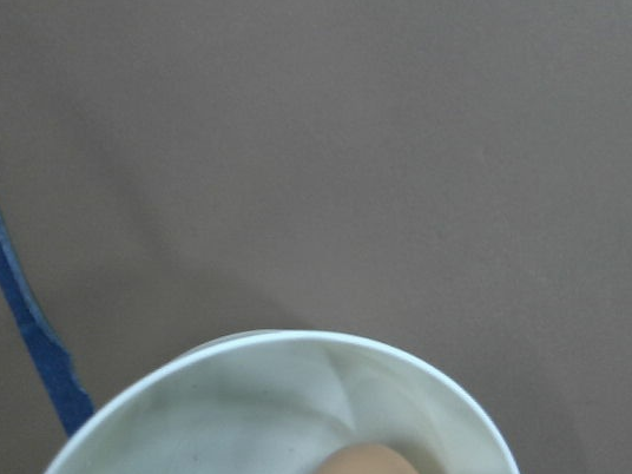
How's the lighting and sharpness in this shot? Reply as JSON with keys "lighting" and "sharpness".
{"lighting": "dim", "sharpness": "soft"}

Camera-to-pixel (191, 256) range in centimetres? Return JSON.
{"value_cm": 16.0}

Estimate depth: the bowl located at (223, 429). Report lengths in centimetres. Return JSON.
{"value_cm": 16.3}

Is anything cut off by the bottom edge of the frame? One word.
Yes

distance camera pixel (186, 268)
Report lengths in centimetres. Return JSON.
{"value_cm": 16.0}

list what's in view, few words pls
White bowl, rounded tan object inside it, blue strip, grey-brown surface

